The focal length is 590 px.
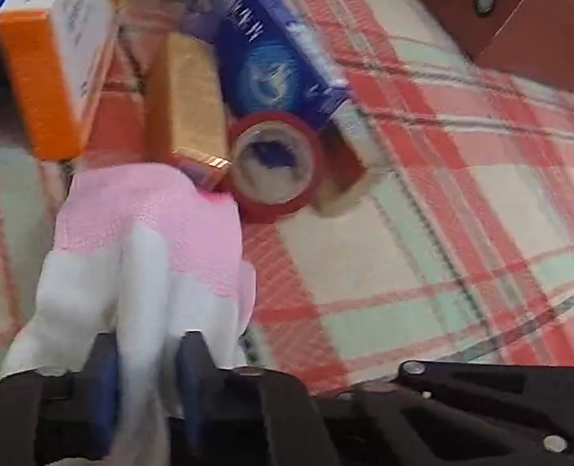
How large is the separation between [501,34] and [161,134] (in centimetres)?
41.2

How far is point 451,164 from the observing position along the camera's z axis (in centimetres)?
40.2

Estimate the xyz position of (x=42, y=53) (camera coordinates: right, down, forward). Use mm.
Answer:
(-82, -62, 182)

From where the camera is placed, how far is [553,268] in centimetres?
40.3

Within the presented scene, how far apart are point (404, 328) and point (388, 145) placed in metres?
0.136

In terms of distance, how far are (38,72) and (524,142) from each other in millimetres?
450

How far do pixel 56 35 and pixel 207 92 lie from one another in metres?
0.080

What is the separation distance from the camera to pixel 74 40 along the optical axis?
0.655 ft

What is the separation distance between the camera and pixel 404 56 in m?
0.463

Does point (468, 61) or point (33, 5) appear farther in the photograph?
point (468, 61)

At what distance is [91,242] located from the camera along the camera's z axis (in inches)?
6.25

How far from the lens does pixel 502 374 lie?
0.584 feet

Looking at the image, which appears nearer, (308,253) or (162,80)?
(162,80)

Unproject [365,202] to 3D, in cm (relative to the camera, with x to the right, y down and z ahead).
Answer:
(4.3, -1.6, 31.9)

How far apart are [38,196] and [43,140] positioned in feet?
0.073

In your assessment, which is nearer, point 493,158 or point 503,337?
point 503,337

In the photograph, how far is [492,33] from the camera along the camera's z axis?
0.514 meters

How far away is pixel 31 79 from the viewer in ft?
0.617

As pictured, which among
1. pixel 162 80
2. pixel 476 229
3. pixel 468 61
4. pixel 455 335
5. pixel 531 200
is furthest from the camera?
pixel 468 61

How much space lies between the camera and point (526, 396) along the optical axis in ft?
0.550

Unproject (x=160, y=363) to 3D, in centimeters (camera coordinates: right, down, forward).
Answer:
(-3.0, 3.2, 13.8)

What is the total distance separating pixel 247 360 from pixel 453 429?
0.133 m

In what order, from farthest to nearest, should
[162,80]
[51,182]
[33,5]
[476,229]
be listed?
1. [476,229]
2. [162,80]
3. [51,182]
4. [33,5]
